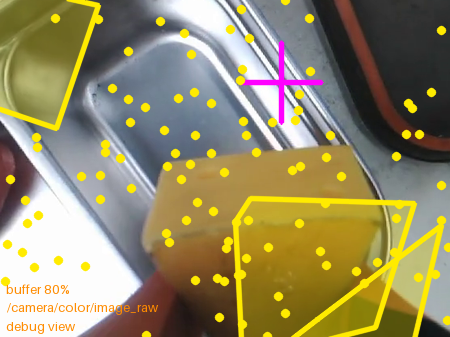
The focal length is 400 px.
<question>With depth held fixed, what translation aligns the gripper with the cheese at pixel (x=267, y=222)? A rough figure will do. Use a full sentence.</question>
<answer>The alignment correction needed for the cheese at pixel (x=267, y=222) in the gripper's frame is 0 centimeters to the right and 3 centimeters up.</answer>
